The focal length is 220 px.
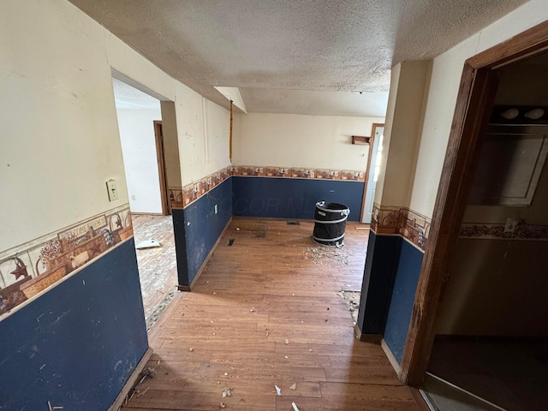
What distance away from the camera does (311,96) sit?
3.53m

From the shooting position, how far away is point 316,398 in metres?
1.40

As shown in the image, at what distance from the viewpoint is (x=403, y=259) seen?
1596mm

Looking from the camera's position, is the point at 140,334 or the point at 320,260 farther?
the point at 320,260

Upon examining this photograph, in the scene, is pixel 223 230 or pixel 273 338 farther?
pixel 223 230

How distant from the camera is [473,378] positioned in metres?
1.53

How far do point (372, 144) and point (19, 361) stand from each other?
487 centimetres

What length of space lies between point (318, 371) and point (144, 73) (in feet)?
7.78

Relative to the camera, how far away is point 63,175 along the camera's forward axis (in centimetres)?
93

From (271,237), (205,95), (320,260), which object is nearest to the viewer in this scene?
(205,95)

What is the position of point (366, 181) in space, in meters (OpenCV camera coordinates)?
(1.87, -0.48, 4.47)

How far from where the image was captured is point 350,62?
142 cm

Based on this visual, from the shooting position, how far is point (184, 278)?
237 centimetres

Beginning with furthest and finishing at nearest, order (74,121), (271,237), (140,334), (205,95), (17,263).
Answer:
(271,237) → (205,95) → (140,334) → (74,121) → (17,263)

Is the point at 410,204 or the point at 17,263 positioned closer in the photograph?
the point at 17,263

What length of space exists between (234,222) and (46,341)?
11.8 ft

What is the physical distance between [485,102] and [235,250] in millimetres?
3003

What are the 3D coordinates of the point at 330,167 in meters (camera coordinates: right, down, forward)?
(1.14, -0.77, 4.48)

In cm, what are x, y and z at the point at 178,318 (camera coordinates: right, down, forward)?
(-87, 103, 202)

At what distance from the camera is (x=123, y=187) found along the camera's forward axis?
133 centimetres

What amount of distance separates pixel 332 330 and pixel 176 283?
5.71 feet

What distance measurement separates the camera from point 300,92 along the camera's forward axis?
11.2 feet

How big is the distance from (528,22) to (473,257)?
54.7 inches
